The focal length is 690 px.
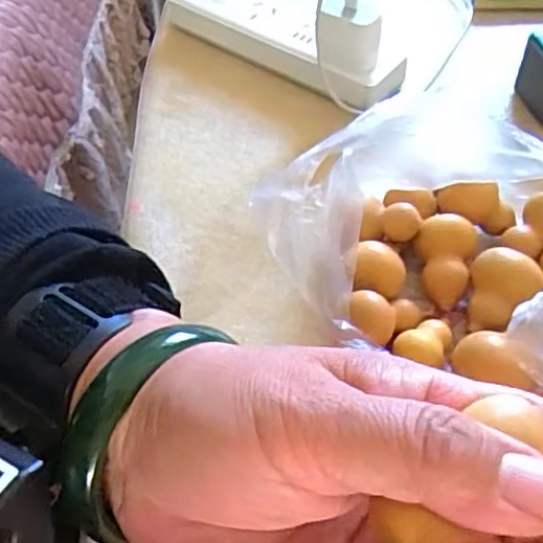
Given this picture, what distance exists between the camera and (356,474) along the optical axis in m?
0.161

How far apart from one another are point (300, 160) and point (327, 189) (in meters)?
0.039

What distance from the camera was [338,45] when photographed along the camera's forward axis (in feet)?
1.536

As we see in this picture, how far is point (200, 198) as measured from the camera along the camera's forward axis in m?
0.453

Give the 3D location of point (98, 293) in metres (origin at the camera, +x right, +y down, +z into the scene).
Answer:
(-0.059, 0.007, 0.233)

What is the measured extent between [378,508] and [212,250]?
0.282m

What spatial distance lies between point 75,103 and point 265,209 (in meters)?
0.551

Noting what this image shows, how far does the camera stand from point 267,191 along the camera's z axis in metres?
0.360

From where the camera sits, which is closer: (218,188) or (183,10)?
(218,188)

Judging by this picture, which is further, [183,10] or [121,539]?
[183,10]

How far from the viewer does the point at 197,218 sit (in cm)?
44.5

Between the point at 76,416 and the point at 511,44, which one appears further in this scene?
the point at 511,44

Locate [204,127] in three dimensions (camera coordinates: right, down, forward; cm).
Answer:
(-5.0, -10.6, 49.5)

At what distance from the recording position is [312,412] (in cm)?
16.5

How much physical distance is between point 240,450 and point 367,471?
1.20 inches

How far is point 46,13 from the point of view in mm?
779

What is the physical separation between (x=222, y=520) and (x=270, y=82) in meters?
0.408

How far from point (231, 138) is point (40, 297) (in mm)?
287

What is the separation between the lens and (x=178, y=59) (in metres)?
0.552

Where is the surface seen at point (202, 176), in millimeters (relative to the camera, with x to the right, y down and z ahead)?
(-48, -66, 465)

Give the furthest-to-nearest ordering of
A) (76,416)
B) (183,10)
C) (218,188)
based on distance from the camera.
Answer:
(183,10) → (218,188) → (76,416)

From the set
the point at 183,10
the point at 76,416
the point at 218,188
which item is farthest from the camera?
the point at 183,10

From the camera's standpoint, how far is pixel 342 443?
161mm
